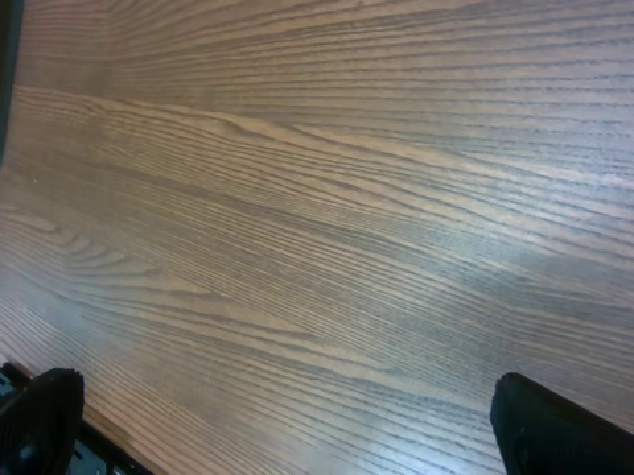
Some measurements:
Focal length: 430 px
Give me the range from the camera to the point at column 589, row 209. Answer: Approx. 271mm.
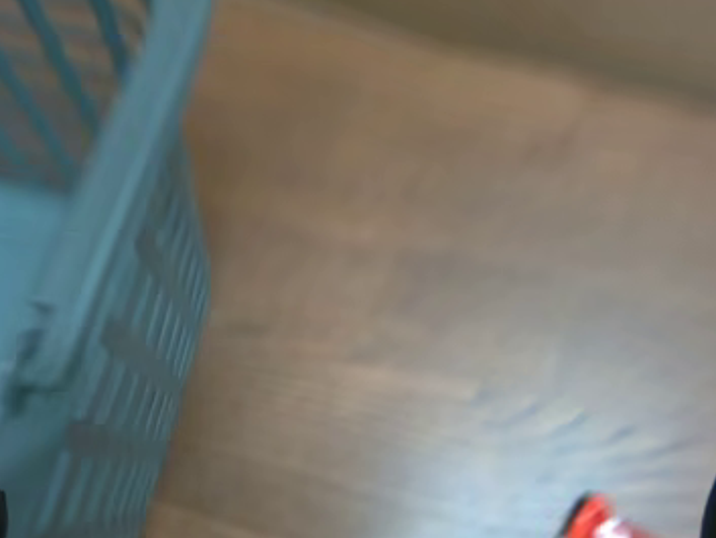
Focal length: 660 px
Give me the range from the camera to the point at column 9, row 15. Answer: Approx. 298mm.
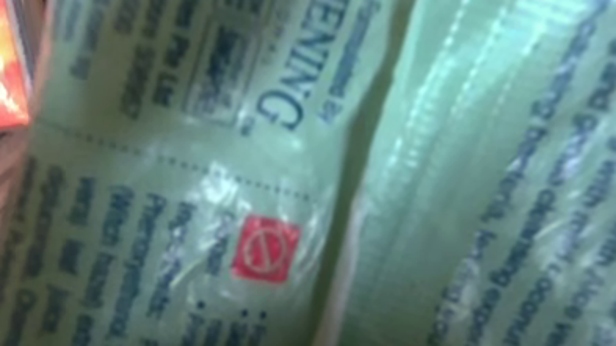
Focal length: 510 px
Give me the range from the camera to the point at column 25, row 80. Answer: Approx. 111mm.
